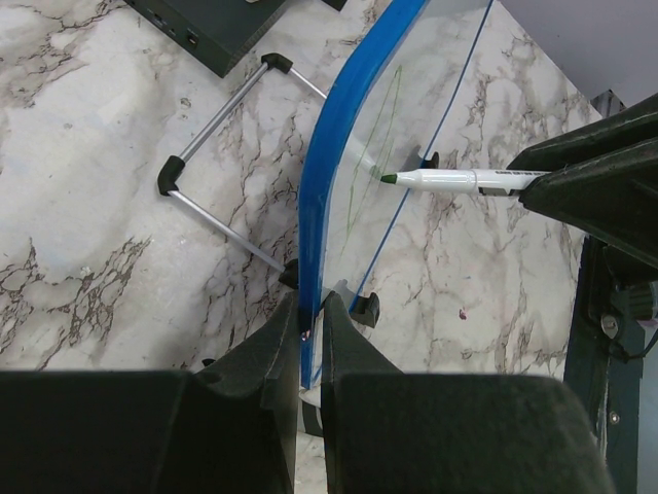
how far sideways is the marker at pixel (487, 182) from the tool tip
Right 6.3 cm.

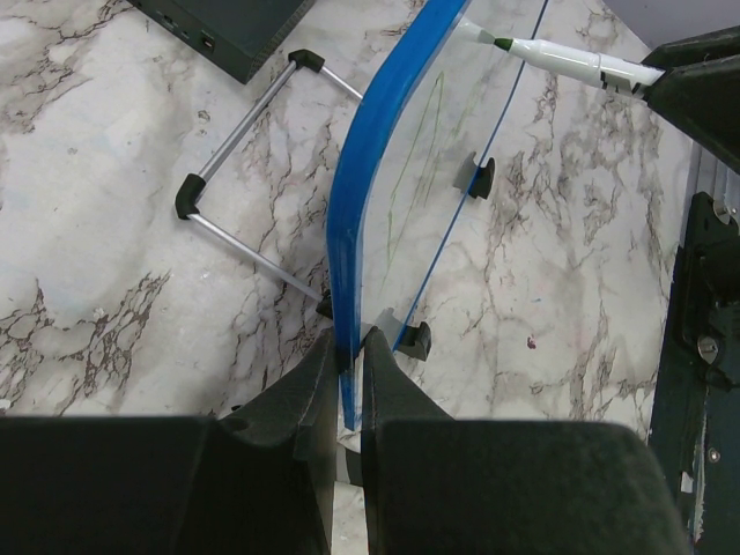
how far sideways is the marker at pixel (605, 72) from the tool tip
Right 8.1 cm.

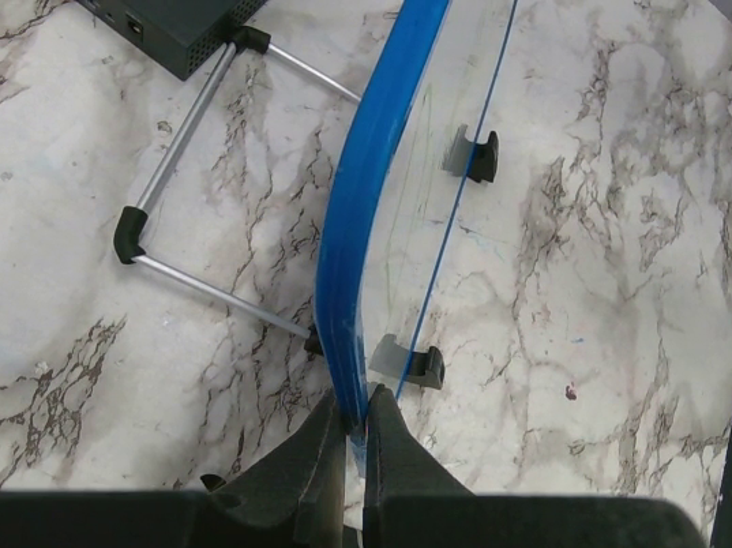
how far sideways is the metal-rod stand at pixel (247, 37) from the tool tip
Left 6.7 cm.

